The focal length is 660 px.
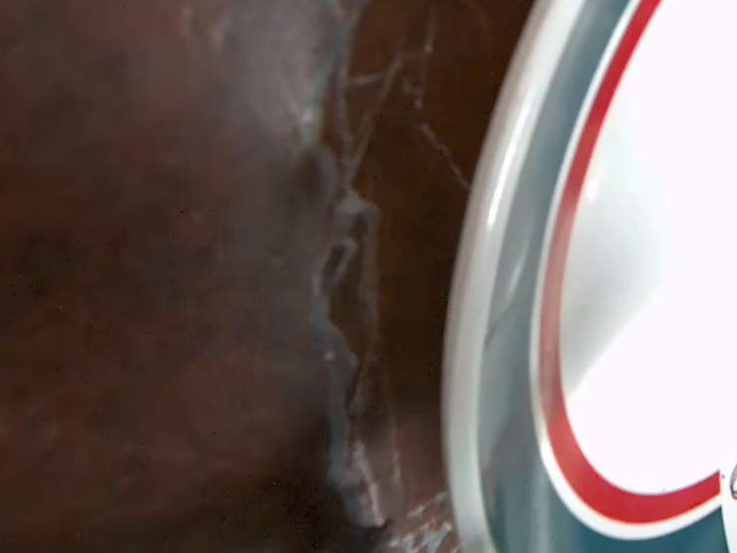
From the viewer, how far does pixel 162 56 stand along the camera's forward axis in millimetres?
68

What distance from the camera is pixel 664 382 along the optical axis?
0.393ft

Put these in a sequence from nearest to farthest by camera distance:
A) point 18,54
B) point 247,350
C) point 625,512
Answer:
point 18,54, point 247,350, point 625,512

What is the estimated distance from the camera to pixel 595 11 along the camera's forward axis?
0.061m

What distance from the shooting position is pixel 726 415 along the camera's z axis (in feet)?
0.440

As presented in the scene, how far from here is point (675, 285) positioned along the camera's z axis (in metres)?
0.111

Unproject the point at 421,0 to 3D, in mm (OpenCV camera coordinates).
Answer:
(6, -29, 75)

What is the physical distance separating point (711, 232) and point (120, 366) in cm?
9.0

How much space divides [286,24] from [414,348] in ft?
0.149

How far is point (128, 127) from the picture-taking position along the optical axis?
70mm

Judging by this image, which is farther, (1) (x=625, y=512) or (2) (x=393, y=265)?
(1) (x=625, y=512)

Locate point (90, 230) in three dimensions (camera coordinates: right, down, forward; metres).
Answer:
(-0.024, -0.005, 0.073)

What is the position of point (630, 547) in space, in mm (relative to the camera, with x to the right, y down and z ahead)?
(49, 48, 124)

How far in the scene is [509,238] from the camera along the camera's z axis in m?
0.069

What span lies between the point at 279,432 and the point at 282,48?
4.5 centimetres

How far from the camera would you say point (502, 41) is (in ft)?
0.267

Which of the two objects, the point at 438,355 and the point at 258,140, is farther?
the point at 438,355

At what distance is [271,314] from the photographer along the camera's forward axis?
0.279 feet

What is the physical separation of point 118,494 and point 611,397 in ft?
0.234

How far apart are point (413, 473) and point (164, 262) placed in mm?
52

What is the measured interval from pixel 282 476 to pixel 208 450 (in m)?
0.011

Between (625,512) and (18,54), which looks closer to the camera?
(18,54)

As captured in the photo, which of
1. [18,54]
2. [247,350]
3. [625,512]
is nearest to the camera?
[18,54]
